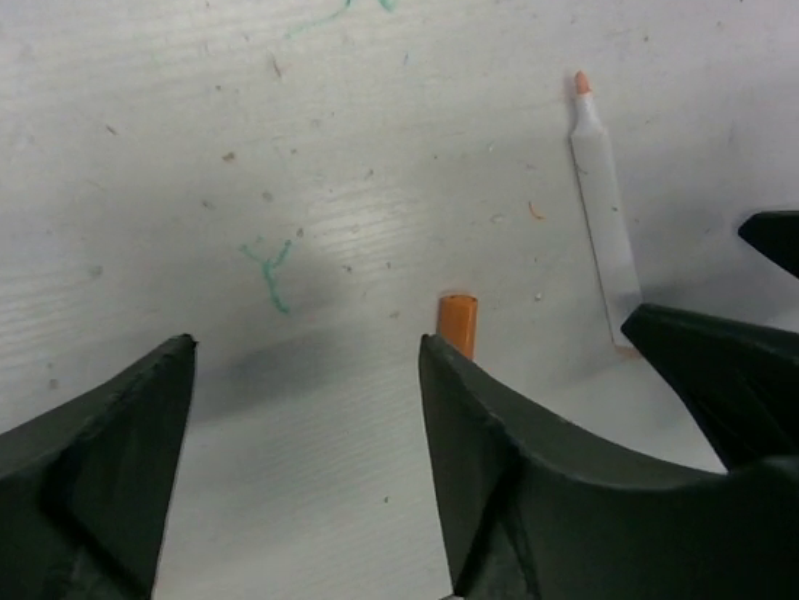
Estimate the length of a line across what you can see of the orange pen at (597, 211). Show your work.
Actual size ≈ 1.2 cm
Endpoints: (585, 214), (620, 207)
Apparent size = √((620 - 585)² + (214 - 207)²) = 36 px
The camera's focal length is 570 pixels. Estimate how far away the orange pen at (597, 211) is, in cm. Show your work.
Distance from the camera = focal length × actual size / apparent size = 570 × 1.2 / 36 = 19.0 cm
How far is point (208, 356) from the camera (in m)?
0.178
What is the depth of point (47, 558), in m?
0.071
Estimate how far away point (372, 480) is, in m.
0.205
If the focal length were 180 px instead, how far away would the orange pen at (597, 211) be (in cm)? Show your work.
Distance from the camera = focal length × actual size / apparent size = 180 × 1.2 / 36 = 6.0 cm
